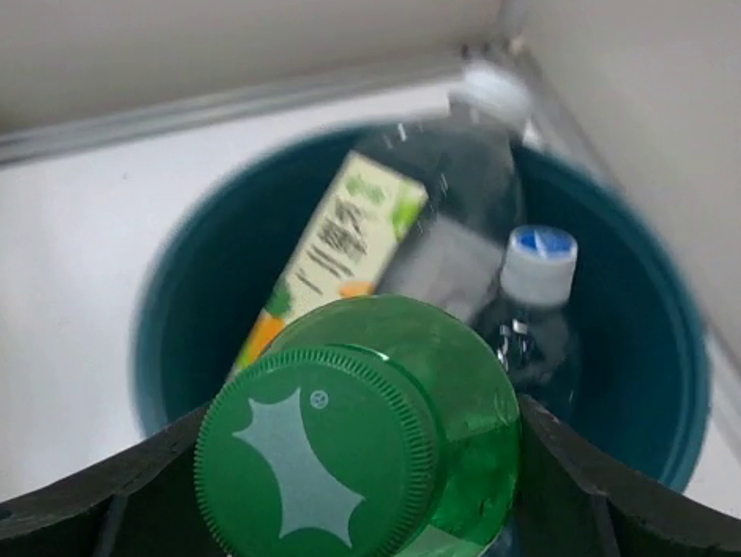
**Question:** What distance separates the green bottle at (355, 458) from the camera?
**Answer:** Approximately 0.082 m

